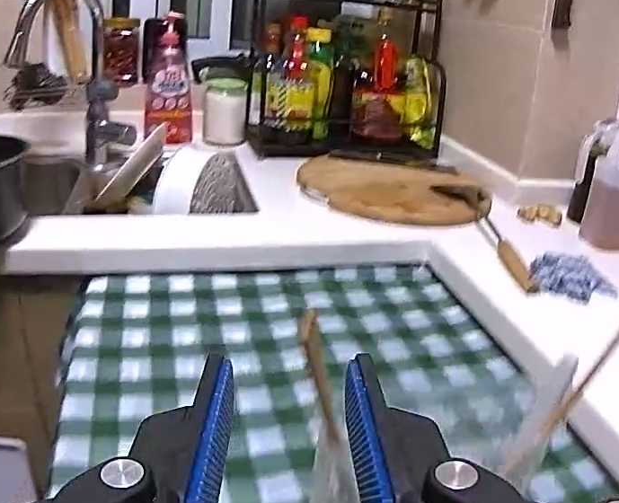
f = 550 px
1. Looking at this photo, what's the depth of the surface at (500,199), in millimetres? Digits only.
991
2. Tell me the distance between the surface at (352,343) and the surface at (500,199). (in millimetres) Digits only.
513
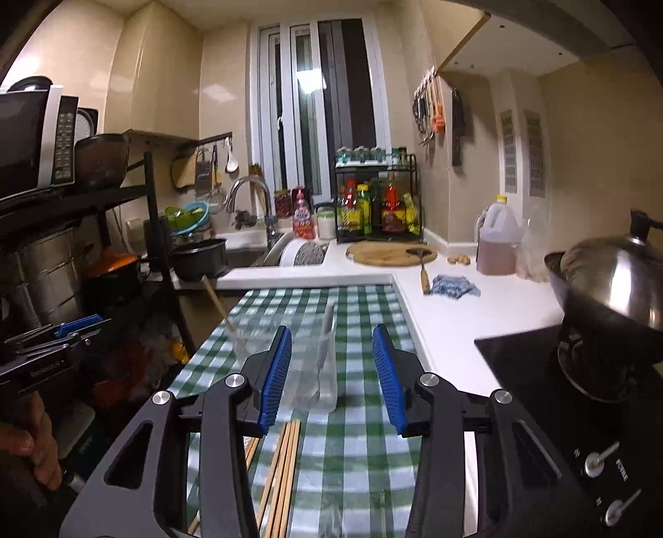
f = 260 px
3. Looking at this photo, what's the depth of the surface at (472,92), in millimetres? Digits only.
646
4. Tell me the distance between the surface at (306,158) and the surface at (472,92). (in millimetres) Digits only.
958
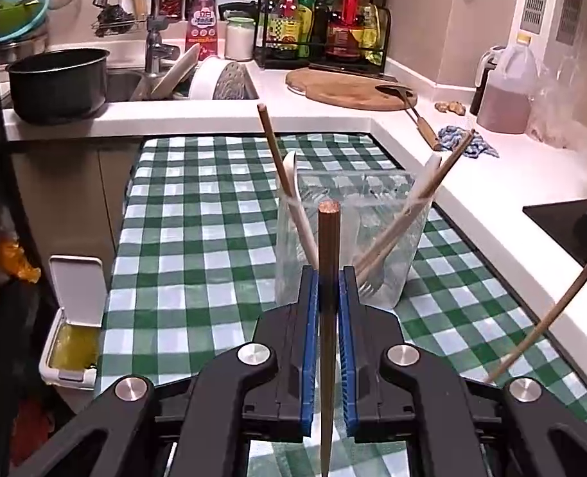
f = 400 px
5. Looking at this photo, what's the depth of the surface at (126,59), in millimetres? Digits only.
1112
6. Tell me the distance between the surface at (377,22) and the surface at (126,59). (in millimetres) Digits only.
829
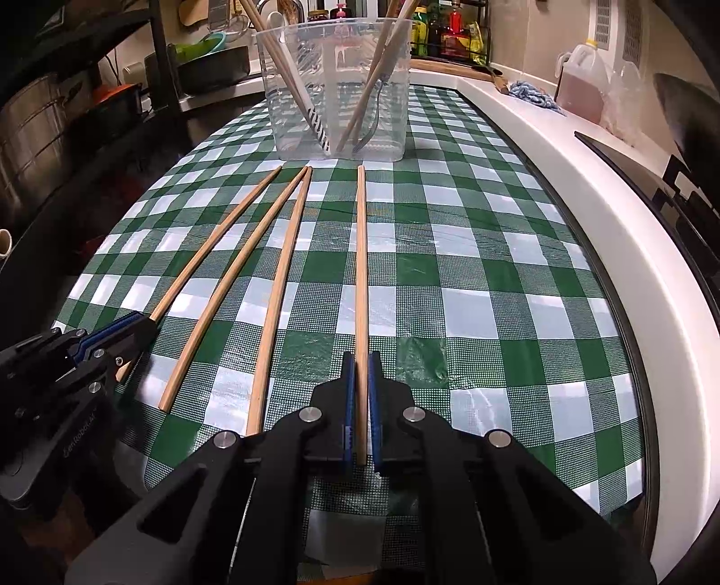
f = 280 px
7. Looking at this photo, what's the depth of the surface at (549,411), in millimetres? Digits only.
108
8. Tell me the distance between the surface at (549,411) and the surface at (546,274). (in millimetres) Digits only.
99
